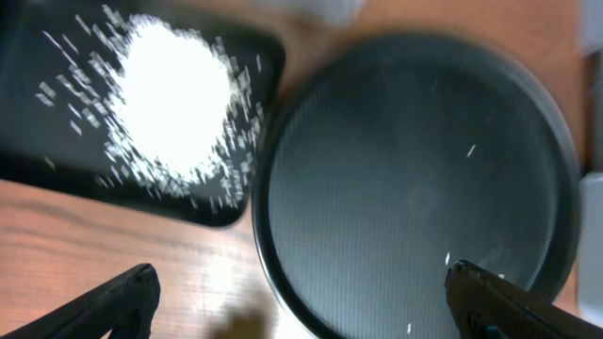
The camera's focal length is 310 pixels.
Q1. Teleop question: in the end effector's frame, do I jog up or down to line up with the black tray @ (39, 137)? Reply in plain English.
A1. The gripper should go down.

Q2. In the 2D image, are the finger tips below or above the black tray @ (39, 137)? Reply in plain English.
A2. The finger tips appear below the black tray @ (39, 137) in the 2D image.

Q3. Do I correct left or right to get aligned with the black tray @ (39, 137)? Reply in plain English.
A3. It's left for the black tray @ (39, 137).

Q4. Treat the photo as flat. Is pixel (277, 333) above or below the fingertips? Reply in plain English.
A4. In the photo, pixel (277, 333) is below the fingertips.

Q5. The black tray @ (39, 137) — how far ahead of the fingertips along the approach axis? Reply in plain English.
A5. 20.3cm forward.

